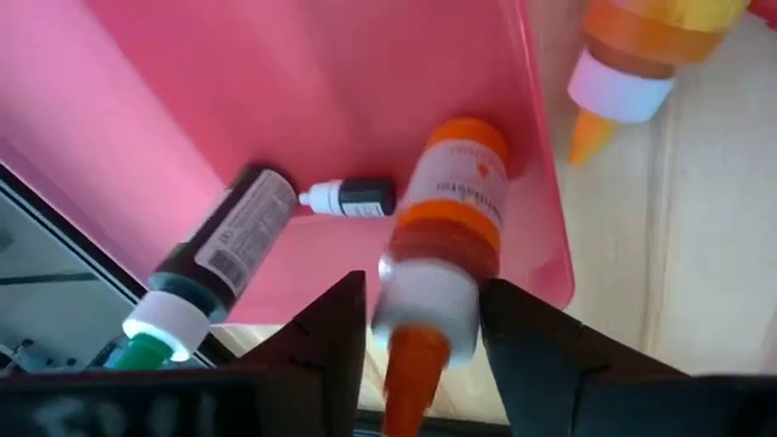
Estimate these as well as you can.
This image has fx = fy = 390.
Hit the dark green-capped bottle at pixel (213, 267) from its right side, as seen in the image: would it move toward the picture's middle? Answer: no
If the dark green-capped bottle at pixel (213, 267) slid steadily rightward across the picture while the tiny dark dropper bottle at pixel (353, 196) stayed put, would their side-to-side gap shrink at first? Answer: yes
